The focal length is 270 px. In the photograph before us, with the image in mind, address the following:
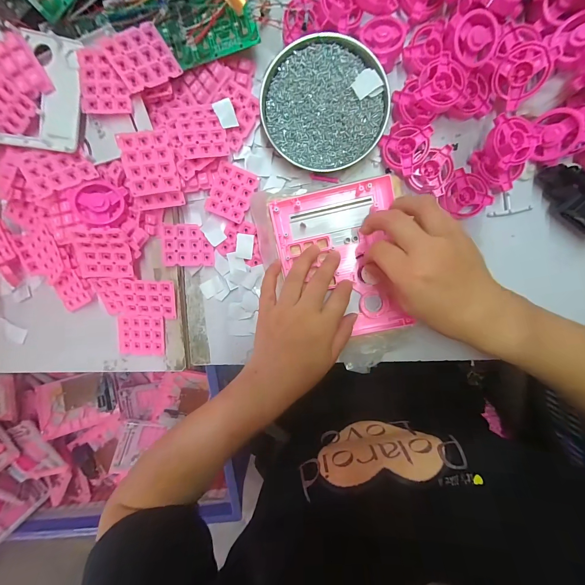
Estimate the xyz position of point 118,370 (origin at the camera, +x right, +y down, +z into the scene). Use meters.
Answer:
(-0.231, 0.103, 0.361)

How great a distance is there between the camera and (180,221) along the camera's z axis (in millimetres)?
345

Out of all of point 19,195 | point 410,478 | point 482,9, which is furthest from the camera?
point 19,195

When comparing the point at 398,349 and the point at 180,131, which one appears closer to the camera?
the point at 180,131

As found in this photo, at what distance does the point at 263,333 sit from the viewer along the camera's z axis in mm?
282

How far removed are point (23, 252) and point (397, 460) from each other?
0.455m

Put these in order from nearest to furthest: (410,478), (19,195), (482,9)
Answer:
(410,478) < (482,9) < (19,195)

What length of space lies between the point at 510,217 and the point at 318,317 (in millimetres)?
263

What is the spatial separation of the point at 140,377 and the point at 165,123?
707mm

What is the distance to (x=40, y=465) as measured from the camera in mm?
702

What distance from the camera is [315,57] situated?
29.5cm

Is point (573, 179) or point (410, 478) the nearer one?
point (410, 478)

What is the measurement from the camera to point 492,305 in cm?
21.7

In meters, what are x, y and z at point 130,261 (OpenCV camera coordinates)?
(-0.184, -0.035, 0.311)

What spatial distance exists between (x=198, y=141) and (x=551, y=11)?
38.1 cm

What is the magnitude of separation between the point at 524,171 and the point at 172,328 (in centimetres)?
45.9

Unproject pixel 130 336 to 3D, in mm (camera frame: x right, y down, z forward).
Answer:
(-204, 56, 344)

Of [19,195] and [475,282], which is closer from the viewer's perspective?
[475,282]

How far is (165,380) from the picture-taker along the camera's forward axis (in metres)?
0.736

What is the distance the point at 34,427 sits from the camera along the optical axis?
0.680 metres

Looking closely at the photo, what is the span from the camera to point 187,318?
0.357 m

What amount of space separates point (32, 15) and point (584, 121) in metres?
0.558

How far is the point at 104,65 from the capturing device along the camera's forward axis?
27.3 centimetres
